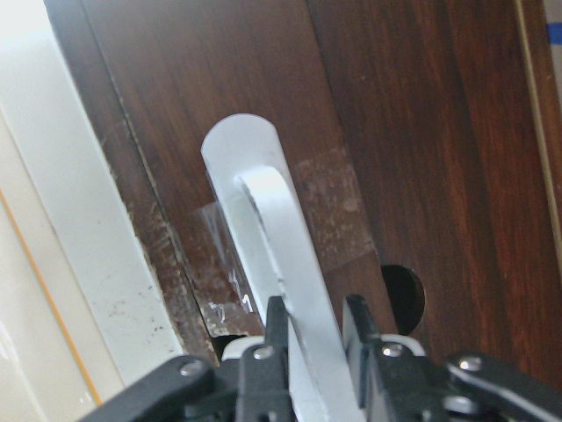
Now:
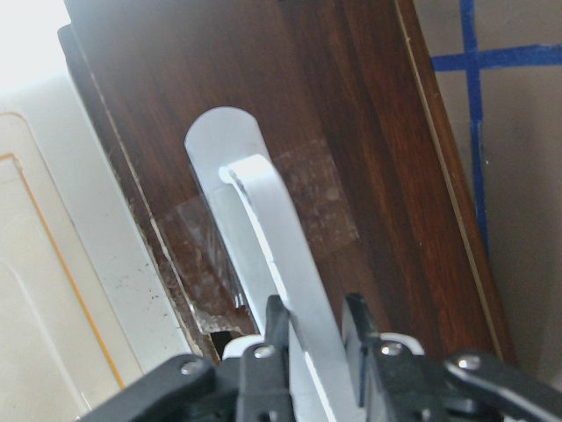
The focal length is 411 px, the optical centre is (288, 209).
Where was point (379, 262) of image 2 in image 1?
[450, 296]
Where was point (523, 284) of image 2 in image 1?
out of view
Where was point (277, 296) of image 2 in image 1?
moved
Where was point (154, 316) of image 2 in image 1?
[156, 352]
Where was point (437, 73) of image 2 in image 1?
[554, 46]
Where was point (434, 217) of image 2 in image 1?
[526, 241]
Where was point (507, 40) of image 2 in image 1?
out of view
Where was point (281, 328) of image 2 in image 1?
moved
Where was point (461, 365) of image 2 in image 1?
on the gripper
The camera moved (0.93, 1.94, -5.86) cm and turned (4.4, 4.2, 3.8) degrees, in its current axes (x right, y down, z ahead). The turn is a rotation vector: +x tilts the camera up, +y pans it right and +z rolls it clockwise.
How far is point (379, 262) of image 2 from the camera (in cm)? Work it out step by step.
Same point in image 1: (450, 296)
Lens distortion: small
With the camera's turn undone = (450, 296) rotated by (-4.4, -4.2, -3.8) degrees = (425, 317)
Shift in y = 317 - 262 = 55 px
Pixels from centre = 317 - 209 = 108 px
Depth = (focal length × move down - pixels from centre × move ahead) / shift = (411 × 1.94 - 108 × (-5.86)) / 55 = (797.34 - (-632.88)) / 55 = 1430.22 / 55 = 26.0 cm
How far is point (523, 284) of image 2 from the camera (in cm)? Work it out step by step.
Same point in image 1: out of view, so can't triangulate
Estimated depth ≈ 26.6 cm
